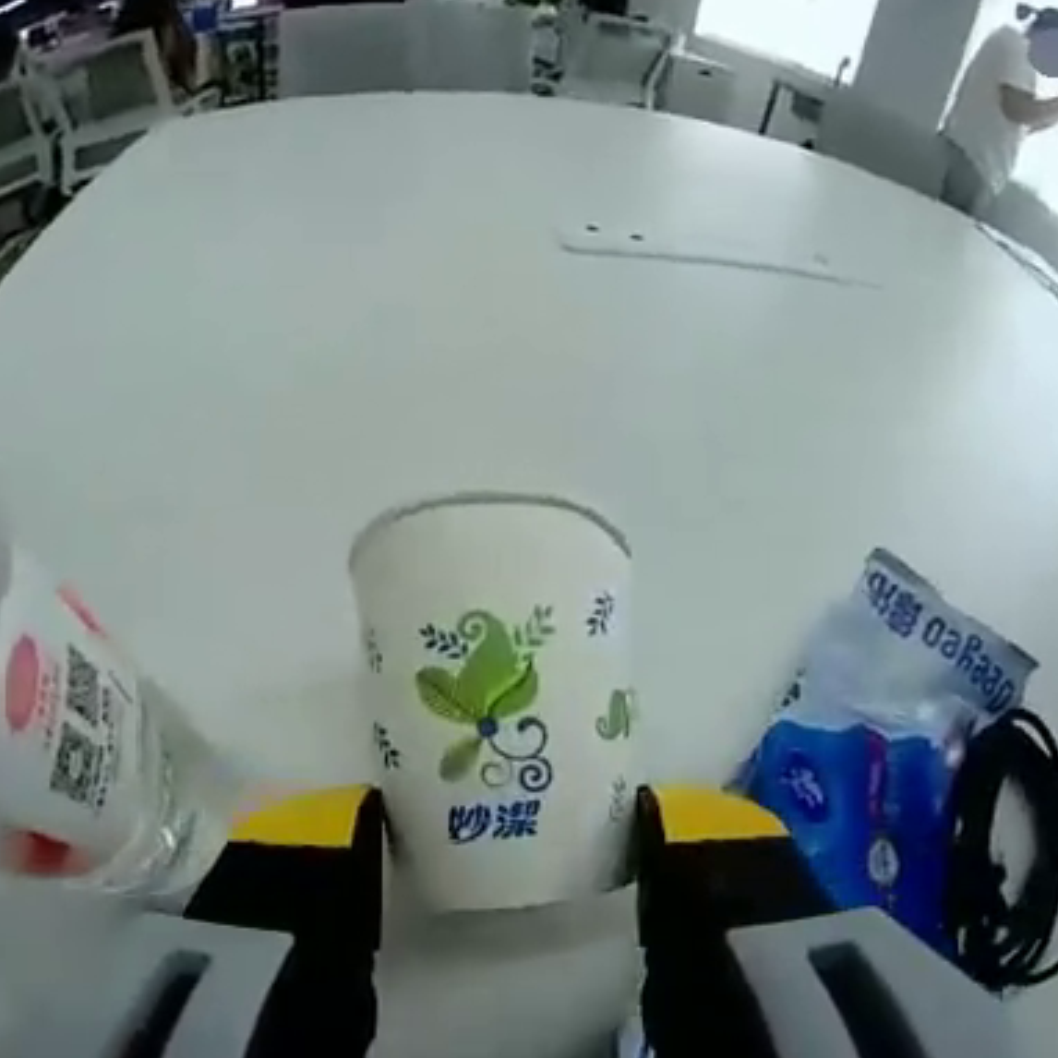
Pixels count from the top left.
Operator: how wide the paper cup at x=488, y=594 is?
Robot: about 5.2 centimeters
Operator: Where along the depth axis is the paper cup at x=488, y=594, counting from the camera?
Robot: about 10.5 centimeters
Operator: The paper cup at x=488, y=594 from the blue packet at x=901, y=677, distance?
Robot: about 16.9 centimeters
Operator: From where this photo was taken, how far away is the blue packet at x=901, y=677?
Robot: about 17.5 centimeters
